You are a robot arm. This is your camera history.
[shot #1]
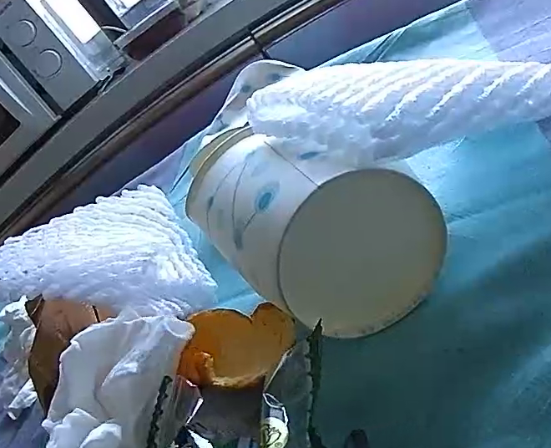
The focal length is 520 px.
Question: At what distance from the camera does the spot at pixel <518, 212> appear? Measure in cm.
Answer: 16

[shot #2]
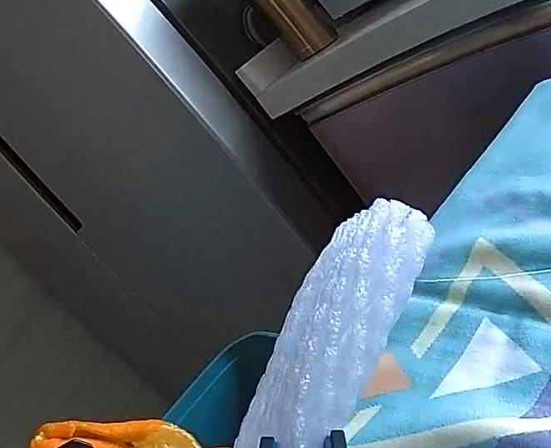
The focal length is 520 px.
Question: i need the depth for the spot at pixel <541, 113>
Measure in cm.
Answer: 32

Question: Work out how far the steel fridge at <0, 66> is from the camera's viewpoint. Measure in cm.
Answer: 75

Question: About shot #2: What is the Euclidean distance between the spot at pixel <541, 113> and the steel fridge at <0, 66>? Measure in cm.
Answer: 80

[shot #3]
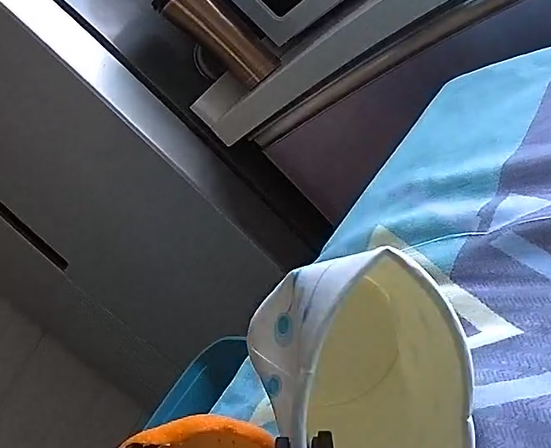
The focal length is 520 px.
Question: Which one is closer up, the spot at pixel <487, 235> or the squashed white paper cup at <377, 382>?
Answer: squashed white paper cup at <377, 382>

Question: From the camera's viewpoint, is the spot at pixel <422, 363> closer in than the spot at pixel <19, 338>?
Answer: yes

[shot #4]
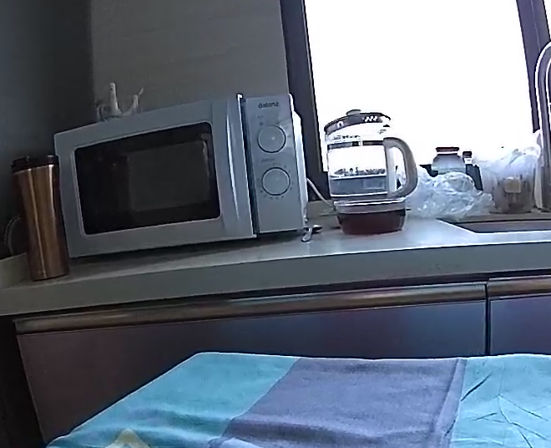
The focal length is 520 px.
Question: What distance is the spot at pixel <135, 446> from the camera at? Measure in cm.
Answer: 35

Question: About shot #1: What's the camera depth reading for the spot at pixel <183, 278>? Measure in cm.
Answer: 20

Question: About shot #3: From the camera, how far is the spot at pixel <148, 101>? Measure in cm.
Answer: 72

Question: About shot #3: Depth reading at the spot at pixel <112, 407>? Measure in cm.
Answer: 141

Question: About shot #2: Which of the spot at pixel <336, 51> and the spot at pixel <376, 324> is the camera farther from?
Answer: spot at pixel <336, 51>

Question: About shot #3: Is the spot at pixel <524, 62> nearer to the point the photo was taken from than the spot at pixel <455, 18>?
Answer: yes

